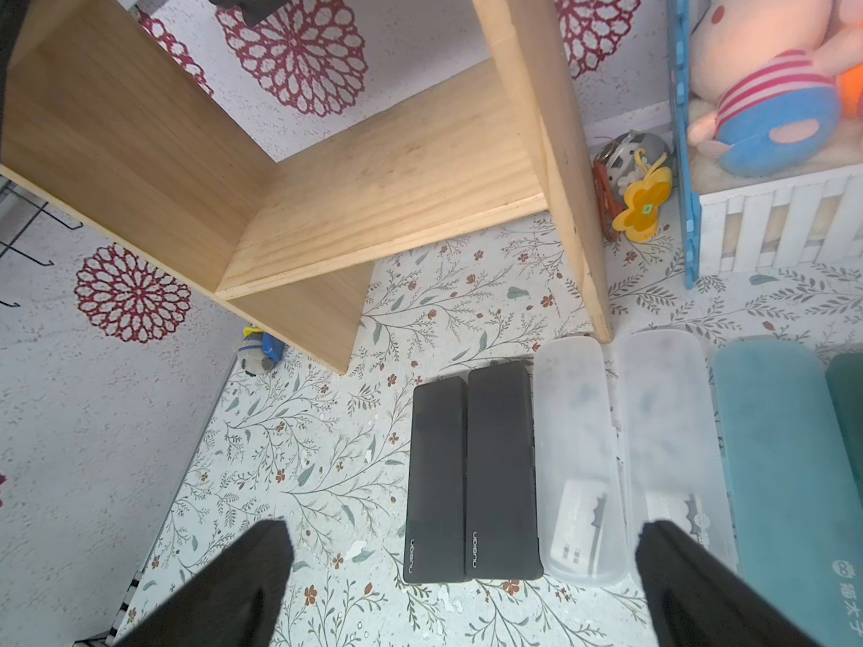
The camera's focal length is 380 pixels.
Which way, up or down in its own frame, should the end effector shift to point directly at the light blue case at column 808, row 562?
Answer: It's down.
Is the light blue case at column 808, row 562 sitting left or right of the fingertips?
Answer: Right, no doubt.
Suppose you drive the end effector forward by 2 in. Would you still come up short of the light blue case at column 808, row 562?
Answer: Yep
